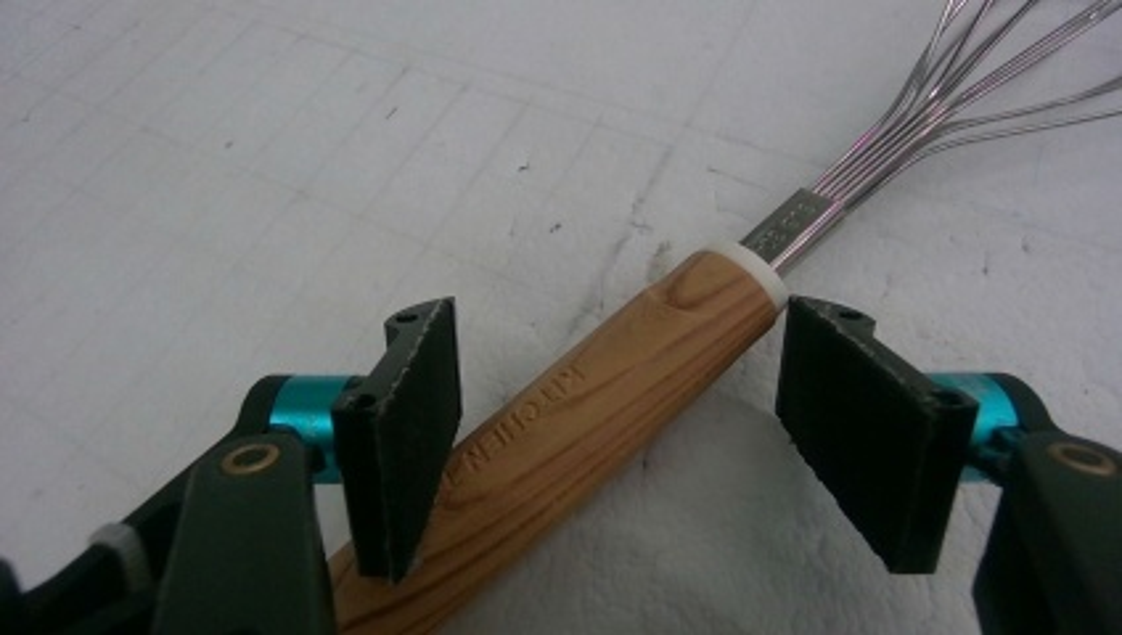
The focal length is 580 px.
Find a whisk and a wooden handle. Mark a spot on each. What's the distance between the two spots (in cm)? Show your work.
Whisk: pixel (916, 128), depth ≈ 12.7 cm
Wooden handle: pixel (530, 464), depth ≈ 7.9 cm
Offset in the image plane ≈ 10.4 cm
Depth offset = 12.7 - 7.9 = 4.8 cm
Distance = √(offset in the image plane² + depth offset²) = √(10.4² + 4.8²) = 11.5 cm
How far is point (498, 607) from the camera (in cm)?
9.3
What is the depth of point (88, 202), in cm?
14.7
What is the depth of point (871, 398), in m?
0.069
